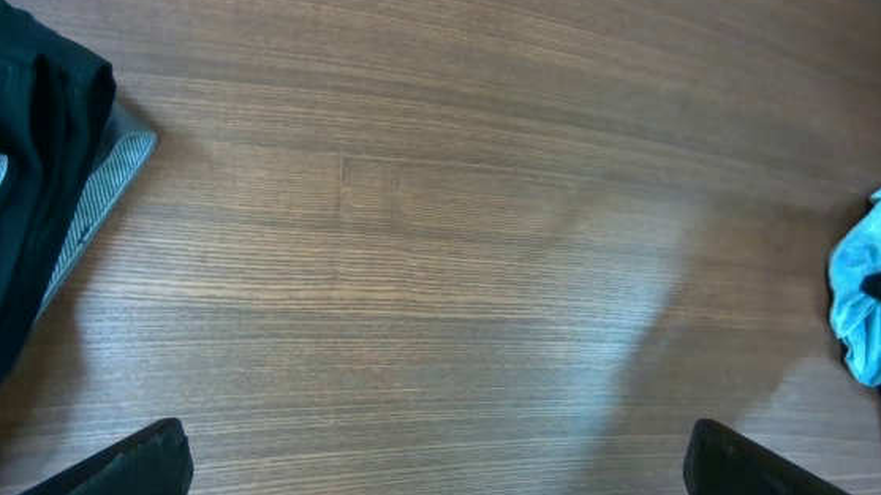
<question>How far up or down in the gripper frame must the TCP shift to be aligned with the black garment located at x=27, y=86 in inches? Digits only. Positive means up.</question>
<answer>1.8</answer>
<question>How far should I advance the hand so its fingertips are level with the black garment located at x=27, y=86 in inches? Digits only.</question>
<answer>5.8</answer>
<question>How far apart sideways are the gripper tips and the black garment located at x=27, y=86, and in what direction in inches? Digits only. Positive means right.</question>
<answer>-6.6</answer>
